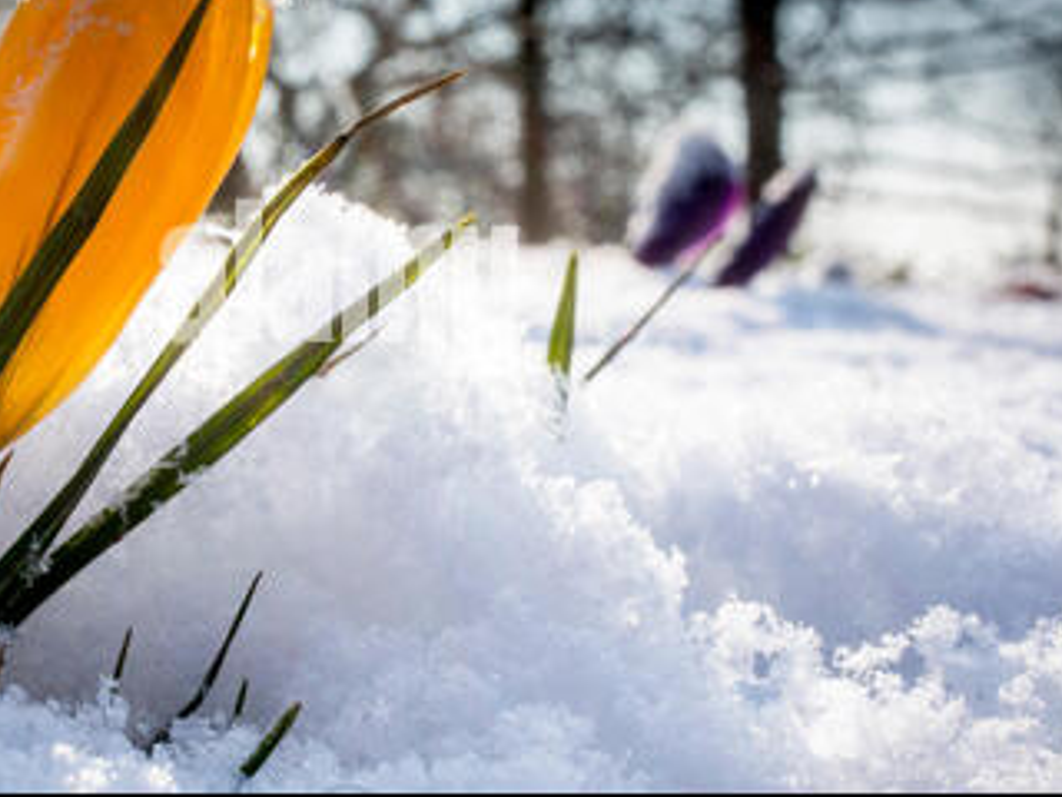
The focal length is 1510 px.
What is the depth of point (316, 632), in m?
0.119
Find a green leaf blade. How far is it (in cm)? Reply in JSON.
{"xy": [174, 469], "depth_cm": 11.1}
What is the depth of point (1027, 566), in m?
0.140
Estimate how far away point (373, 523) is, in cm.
12.5
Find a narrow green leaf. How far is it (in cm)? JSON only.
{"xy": [48, 273], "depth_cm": 10.8}
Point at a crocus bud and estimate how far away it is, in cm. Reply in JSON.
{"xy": [87, 94], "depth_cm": 11.0}
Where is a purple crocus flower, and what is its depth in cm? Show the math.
Position in the image: (685, 200)
Edges: (645, 264), (718, 147)
Apparent span = √((718 - 645)² + (264 - 147)²) = 138 px
Real span ≈ 4.2 cm
Depth = focal length × real span / apparent span = 1510 × 4.2 / 138 = 46.0 cm
